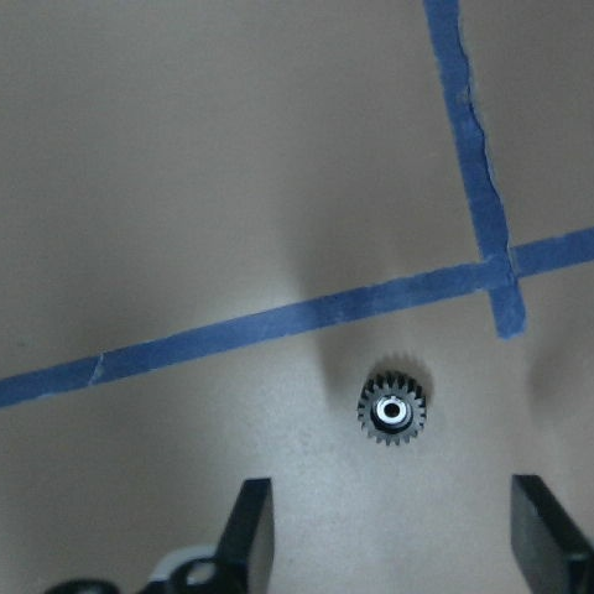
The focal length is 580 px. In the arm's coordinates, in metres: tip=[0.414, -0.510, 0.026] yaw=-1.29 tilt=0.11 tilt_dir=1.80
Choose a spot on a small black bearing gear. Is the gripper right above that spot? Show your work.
Small black bearing gear: pixel (392, 415)
Going straight down, the gripper lands at: (394, 457)
Offset right in the picture ≈ -0.001 m
Offset up in the picture ≈ 0.016 m
Picture right, in the arm's axes = (cos(yaw), sin(yaw)) = (cos(-1.29), sin(-1.29)) = (0.277, -0.961)
Picture up, in the arm's axes = (-sin(yaw), cos(yaw)) = (0.961, 0.277)
Move = offset right × picture right + offset up × picture up = -0.001 × (0.277, -0.961) + 0.016 × (0.961, 0.277) = (0.015, 0.005) m
Goal = tip + move = (0.414, -0.510) + (0.015, 0.005) = (0.429, -0.505) m
Length of the move = √(0.015² + 0.005²) = 0.016 m
Lined up (within 0.02 m)? 0.016 < 0.02, so yes
